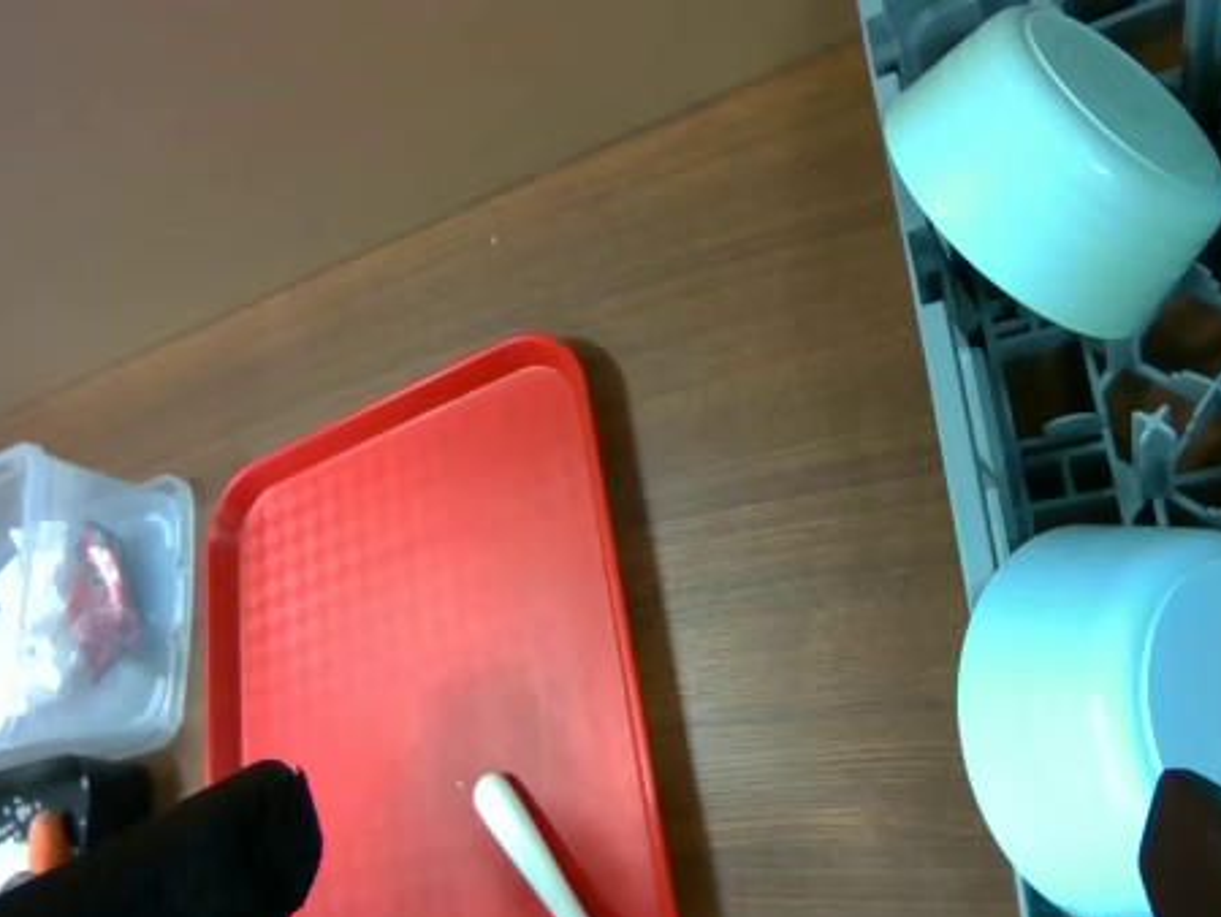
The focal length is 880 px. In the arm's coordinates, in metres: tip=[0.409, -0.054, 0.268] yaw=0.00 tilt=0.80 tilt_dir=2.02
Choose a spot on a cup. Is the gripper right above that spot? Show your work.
Cup: at (1059, 166)
Where the gripper would land: (966, 765)
Offset right in the picture ~ 0.039 m
Offset up in the picture ~ 0.167 m
Picture right, in the arm's axes = (cos(yaw), sin(yaw)) = (cos(0.00), sin(0.00)) = (1.000, 0.000)
Picture up, in the arm's axes = (-sin(yaw), cos(yaw)) = (0.000, 1.000)
Move = offset right * picture right + offset up * picture up = 0.039 * (1.000, 0.000) + 0.167 * (0.000, 1.000) = (0.039, 0.167) m
Target = tip + move = (0.409, -0.054) + (0.039, 0.167) = (0.448, 0.113) m
Length of the move = sqrt(0.039**2 + 0.167**2) = 0.171 m
Lined up (within 0.02 m)? 0.171 >= 0.02, so no
